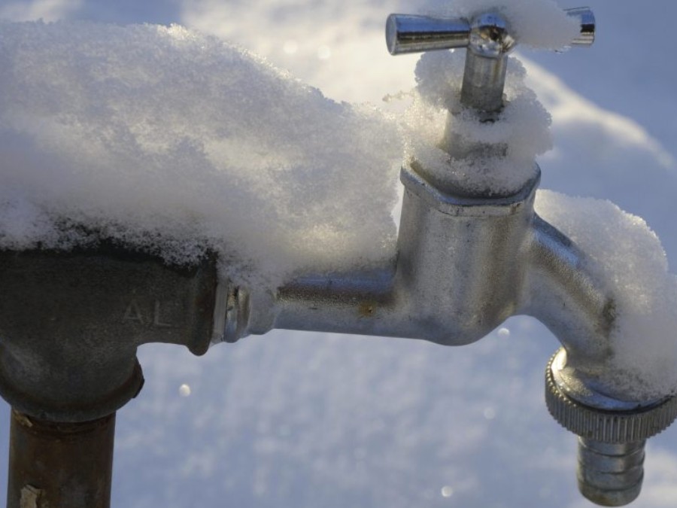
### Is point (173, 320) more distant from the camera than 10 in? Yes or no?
Yes.

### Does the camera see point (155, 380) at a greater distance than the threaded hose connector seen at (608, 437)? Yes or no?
Yes.

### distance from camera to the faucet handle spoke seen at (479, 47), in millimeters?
That's 437 mm.

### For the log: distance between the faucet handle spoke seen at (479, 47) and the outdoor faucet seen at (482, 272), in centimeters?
Somewhere around 5.8 cm.

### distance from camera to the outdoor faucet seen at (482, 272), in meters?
The depth is 0.462 m.

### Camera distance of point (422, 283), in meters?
It's 0.464 m away.

